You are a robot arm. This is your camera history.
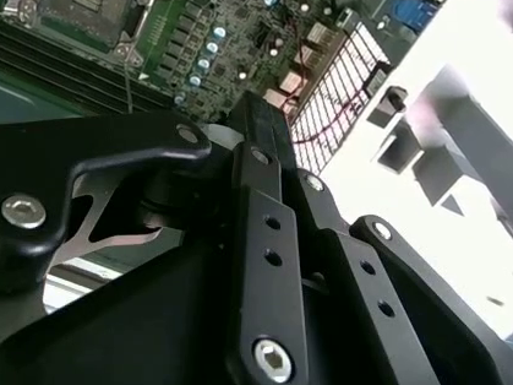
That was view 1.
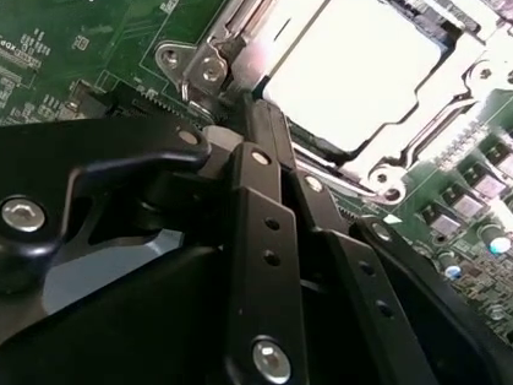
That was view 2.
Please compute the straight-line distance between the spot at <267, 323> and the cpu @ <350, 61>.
97 millimetres

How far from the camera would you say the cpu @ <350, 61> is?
143 millimetres

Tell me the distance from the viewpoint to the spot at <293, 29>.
138 millimetres

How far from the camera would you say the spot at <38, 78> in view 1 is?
351 millimetres

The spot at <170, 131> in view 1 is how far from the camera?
109 millimetres

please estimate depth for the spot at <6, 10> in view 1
307 millimetres

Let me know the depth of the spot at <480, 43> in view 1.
364 millimetres

